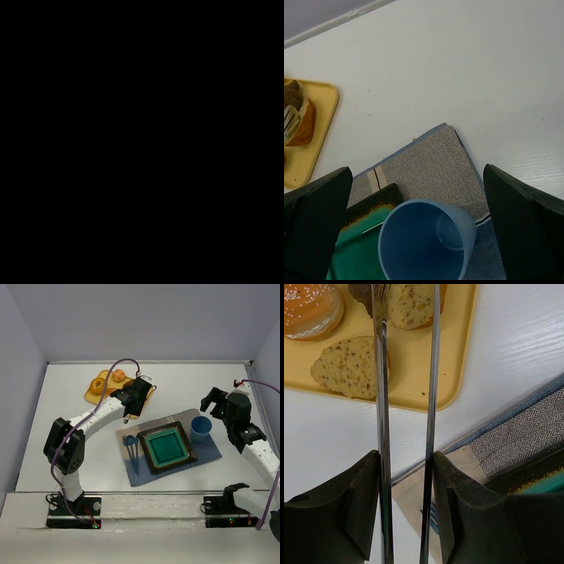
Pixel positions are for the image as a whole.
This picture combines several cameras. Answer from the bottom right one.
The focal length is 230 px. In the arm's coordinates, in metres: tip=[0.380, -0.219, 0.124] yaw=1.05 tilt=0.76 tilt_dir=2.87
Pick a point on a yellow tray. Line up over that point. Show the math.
Yellow tray: at (420, 389)
Spot straight below the gripper: (432, 427)
Error right in the picture: about -0.013 m
Error up in the picture: about 0.041 m
Picture right, in the arm's axes = (cos(yaw), sin(yaw)) = (cos(1.05), sin(1.05)) = (0.498, 0.867)
Picture up, in the arm's axes = (-sin(yaw), cos(yaw)) = (-0.867, 0.498)
Move = error right * picture right + error up * picture up = -0.013 * (0.498, 0.867) + 0.041 * (-0.867, 0.498) = (-0.042, 0.009) m
Goal = tip + move = (0.380, -0.219) + (-0.042, 0.009) = (0.338, -0.210) m
Distance to move = sqrt((-0.042)^2 + 0.009^2) = 0.043 m
Lined up before the move (within 0.02 m)? 0.043 >= 0.02, so no
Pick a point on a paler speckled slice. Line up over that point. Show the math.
Paler speckled slice: at (348, 365)
Spot straight below the gripper: (432, 427)
Error right in the picture: about -0.086 m
Error up in the picture: about 0.065 m
Picture right, in the arm's axes = (cos(yaw), sin(yaw)) = (cos(1.05), sin(1.05)) = (0.498, 0.867)
Picture up, in the arm's axes = (-sin(yaw), cos(yaw)) = (-0.867, 0.498)
Move = error right * picture right + error up * picture up = -0.086 * (0.498, 0.867) + 0.065 * (-0.867, 0.498) = (-0.099, -0.042) m
Goal = tip + move = (0.380, -0.219) + (-0.099, -0.042) = (0.281, -0.261) m
Distance to move = sqrt((-0.099)^2 + (-0.042)^2) = 0.108 m
Lined up before the move (within 0.02 m)? 0.108 >= 0.02, so no
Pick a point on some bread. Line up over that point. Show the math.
Bread: at (409, 307)
Spot straight below the gripper: (432, 427)
Error right in the picture: about -0.018 m
Error up in the picture: about 0.113 m
Picture right, in the arm's axes = (cos(yaw), sin(yaw)) = (cos(1.05), sin(1.05)) = (0.498, 0.867)
Picture up, in the arm's axes = (-sin(yaw), cos(yaw)) = (-0.867, 0.498)
Move = error right * picture right + error up * picture up = -0.018 * (0.498, 0.867) + 0.113 * (-0.867, 0.498) = (-0.107, 0.041) m
Goal = tip + move = (0.380, -0.219) + (-0.107, 0.041) = (0.273, -0.178) m
Distance to move = sqrt((-0.107)^2 + 0.041^2) = 0.115 m
Lined up before the move (within 0.02 m)? 0.115 >= 0.02, so no
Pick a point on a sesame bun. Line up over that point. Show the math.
Sesame bun: at (304, 310)
Spot straight below the gripper: (432, 427)
Error right in the picture: about -0.115 m
Error up in the picture: about 0.115 m
Picture right, in the arm's axes = (cos(yaw), sin(yaw)) = (cos(1.05), sin(1.05)) = (0.498, 0.867)
Picture up, in the arm's axes = (-sin(yaw), cos(yaw)) = (-0.867, 0.498)
Move = error right * picture right + error up * picture up = -0.115 * (0.498, 0.867) + 0.115 * (-0.867, 0.498) = (-0.157, -0.042) m
Goal = tip + move = (0.380, -0.219) + (-0.157, -0.042) = (0.223, -0.261) m
Distance to move = sqrt((-0.157)^2 + (-0.042)^2) = 0.163 m
Lined up before the move (within 0.02 m)? 0.163 >= 0.02, so no
